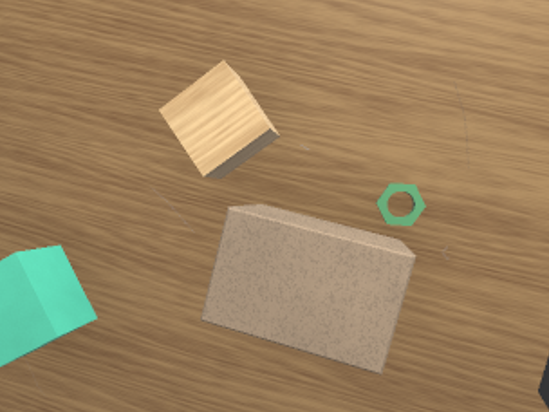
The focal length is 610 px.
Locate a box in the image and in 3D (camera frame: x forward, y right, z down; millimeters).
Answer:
(309,284), at (219, 12, 29)

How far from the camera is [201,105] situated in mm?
272

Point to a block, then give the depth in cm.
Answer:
(18,306), 27.7 cm

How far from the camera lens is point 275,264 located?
0.22 m

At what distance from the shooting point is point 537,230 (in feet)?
0.95

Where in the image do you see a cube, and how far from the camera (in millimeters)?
(219,121), 271 millimeters

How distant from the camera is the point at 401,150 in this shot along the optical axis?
0.30 metres

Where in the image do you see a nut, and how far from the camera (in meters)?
[412,214], 0.287 meters

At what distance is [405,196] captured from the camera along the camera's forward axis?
0.30 m

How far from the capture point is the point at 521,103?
290mm
